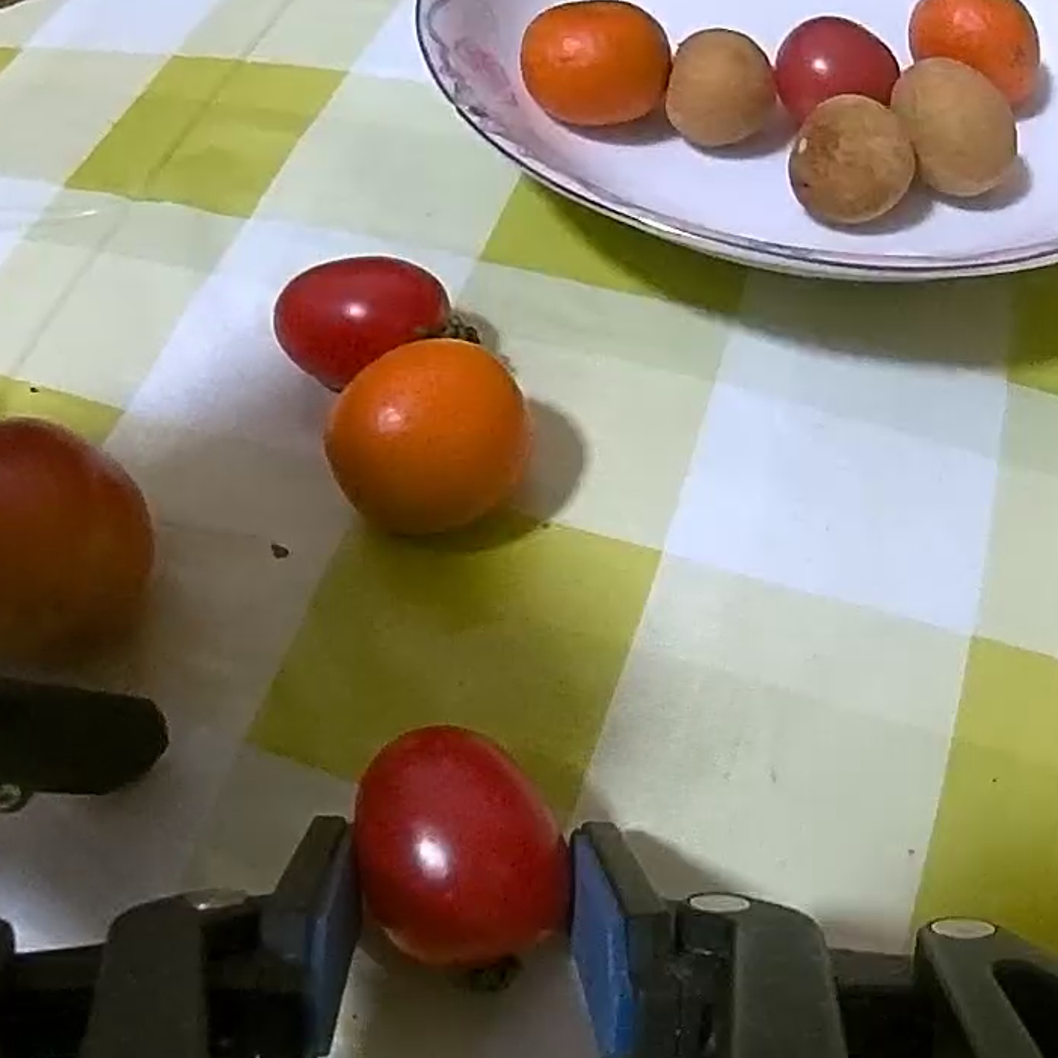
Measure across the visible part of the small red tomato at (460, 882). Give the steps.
True size ≈ 3.1 cm
Edge pixels: (460, 728), (460, 971)
Size in the image = 971 - 728 = 243 px
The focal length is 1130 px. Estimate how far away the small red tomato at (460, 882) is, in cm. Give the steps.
Depth = focal length * true size / size in the image = 1130 * 3.1 / 243 = 14.4 cm
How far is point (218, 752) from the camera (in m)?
0.186
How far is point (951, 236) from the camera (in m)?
0.209
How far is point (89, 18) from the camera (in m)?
0.297
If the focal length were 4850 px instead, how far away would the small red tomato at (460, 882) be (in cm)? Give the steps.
Depth = focal length * true size / size in the image = 4850 * 3.1 / 243 = 61.9 cm
